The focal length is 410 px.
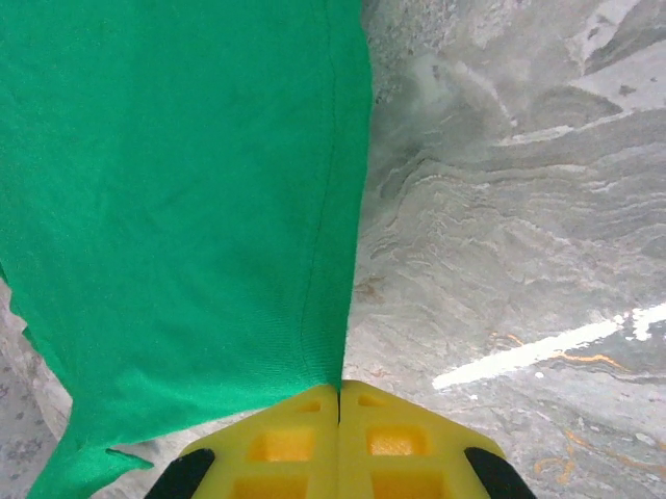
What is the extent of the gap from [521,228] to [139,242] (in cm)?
23.6

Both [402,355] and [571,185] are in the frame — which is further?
[402,355]

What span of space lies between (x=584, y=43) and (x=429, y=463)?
13.0 centimetres

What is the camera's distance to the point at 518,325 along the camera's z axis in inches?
6.48

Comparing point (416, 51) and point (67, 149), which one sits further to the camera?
point (67, 149)

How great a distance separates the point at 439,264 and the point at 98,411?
34.8 cm

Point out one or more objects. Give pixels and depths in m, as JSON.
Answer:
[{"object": "shirt", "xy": [178, 188], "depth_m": 0.234}]

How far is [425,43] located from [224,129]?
10.5 cm

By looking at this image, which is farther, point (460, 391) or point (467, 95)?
point (460, 391)

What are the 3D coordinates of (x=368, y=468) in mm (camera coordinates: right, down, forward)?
(5, 33, 60)

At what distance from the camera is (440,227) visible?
6.66 inches

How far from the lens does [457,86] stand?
148 millimetres

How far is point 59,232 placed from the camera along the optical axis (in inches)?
13.25

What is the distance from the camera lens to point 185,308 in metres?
0.261

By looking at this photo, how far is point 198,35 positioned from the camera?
190 millimetres

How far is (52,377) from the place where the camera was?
22.37 inches

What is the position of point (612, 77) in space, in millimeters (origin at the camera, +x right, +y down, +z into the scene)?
(84, -53, 122)

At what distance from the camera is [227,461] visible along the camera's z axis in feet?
0.202
